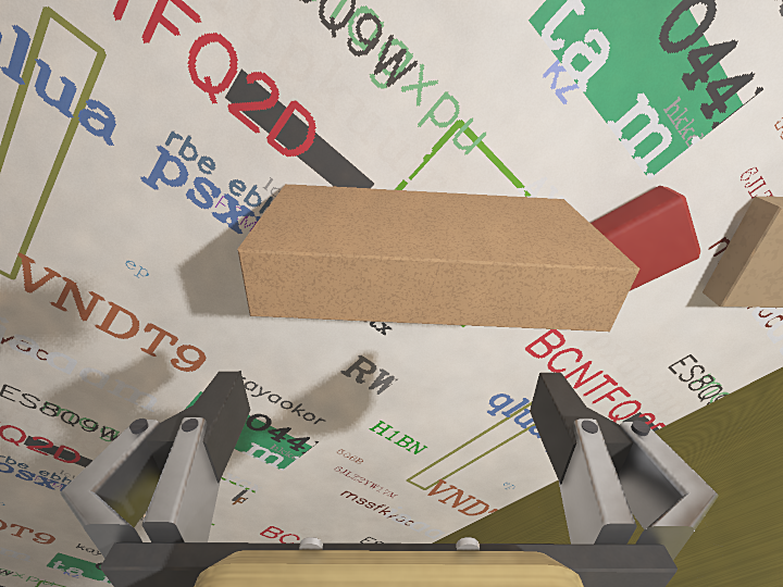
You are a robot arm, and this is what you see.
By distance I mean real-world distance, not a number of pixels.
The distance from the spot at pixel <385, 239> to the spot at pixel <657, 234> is 5.6 in.
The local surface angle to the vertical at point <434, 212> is 0 deg.
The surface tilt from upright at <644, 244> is 90 deg.
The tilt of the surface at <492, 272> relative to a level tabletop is 0 deg.
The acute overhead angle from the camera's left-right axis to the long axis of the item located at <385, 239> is 3 deg.
